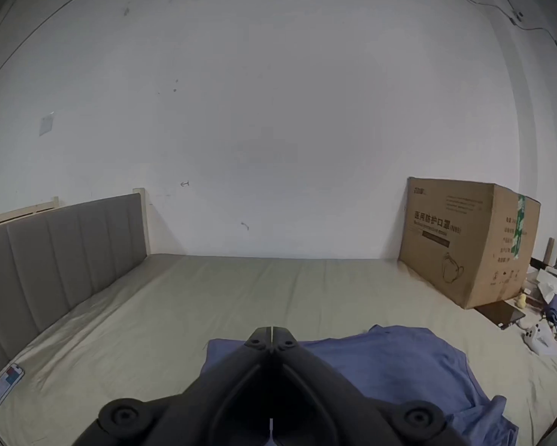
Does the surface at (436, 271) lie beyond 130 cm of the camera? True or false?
False
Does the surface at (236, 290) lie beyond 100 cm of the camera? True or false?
False
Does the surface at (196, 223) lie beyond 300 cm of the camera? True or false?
False
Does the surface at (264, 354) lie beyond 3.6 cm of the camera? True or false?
True
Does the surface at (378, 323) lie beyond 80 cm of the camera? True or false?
False
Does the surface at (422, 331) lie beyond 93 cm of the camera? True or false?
False
